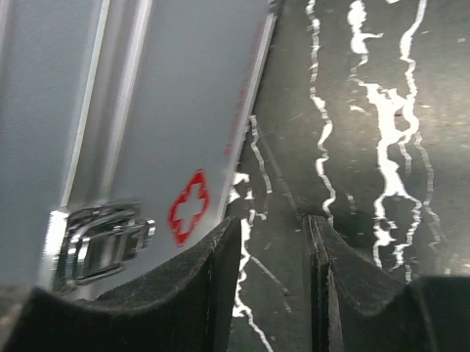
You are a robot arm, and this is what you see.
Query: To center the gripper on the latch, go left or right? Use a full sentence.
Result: With respect to the fingers, the latch is located on the left.
